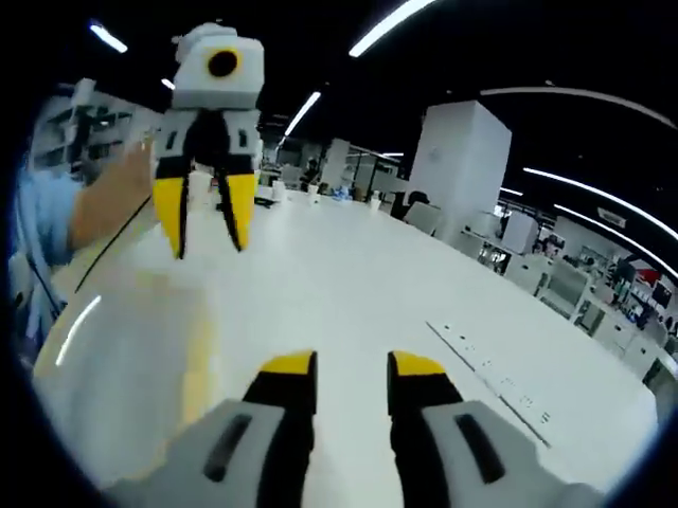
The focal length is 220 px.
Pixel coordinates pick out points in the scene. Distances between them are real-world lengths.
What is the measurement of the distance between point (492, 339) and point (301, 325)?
0.330m

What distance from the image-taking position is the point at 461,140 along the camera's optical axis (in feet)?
7.993

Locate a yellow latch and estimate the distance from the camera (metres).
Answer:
(195, 355), 0.170 metres

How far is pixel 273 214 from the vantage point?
803 millimetres

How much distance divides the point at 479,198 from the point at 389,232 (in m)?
2.462

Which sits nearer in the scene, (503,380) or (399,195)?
(503,380)

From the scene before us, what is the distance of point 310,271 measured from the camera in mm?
429

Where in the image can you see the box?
(117, 360)

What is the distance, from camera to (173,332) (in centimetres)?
18.1

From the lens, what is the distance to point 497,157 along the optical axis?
8.456 ft

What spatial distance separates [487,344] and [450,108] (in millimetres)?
3510

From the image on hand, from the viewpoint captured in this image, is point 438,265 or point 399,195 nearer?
point 438,265

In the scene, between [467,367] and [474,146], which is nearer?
[467,367]

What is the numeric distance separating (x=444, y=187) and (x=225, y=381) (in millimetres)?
3072

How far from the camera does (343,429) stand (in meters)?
0.149

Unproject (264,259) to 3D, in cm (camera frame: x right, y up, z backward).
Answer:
(-17.6, -0.7, -42.6)

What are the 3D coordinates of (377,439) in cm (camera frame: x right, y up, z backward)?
(2.2, -15.8, -14.3)

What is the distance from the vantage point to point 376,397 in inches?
7.50

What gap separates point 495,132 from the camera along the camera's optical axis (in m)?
2.419
